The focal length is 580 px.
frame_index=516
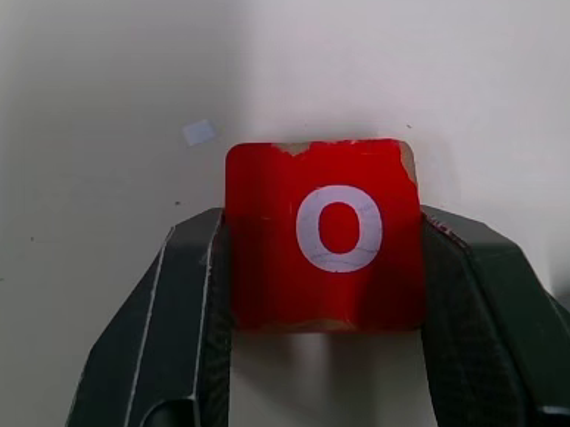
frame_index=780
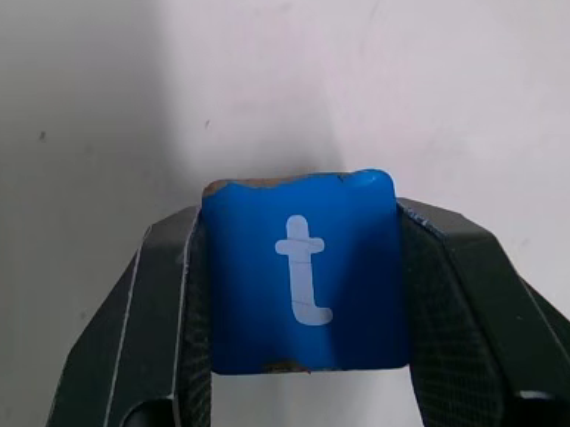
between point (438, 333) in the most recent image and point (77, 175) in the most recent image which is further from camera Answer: Point (77, 175) in the most recent image
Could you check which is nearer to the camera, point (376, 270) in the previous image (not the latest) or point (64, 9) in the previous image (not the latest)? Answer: Point (376, 270) in the previous image (not the latest)
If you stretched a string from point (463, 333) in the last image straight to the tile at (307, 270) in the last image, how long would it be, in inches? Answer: Approximately 1.2 inches
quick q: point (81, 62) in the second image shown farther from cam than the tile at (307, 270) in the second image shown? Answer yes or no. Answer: Yes
